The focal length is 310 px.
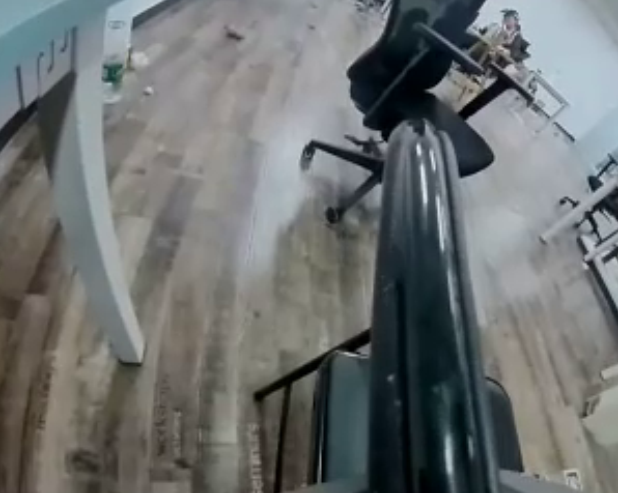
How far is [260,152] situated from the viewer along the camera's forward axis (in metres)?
1.405

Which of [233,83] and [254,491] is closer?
[254,491]

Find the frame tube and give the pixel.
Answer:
[419, 305]

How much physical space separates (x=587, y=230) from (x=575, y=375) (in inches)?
89.07

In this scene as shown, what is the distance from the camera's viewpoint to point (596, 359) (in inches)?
50.72

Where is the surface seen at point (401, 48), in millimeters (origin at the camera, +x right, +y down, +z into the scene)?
(255, -676, 984)

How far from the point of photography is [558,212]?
8.165 ft

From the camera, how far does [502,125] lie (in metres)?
3.539

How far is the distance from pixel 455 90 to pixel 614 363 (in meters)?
3.281

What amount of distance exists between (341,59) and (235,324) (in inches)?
96.50

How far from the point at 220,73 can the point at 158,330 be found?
4.804ft

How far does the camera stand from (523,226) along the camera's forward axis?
1938mm

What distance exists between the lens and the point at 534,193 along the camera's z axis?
2475 millimetres

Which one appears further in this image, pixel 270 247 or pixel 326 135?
pixel 326 135

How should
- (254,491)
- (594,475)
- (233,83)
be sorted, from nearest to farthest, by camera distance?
(254,491) → (594,475) → (233,83)

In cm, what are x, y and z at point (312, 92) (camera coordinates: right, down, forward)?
(-2.3, -93.9, 195.6)

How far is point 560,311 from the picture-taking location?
4.772ft

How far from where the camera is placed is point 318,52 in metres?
2.458
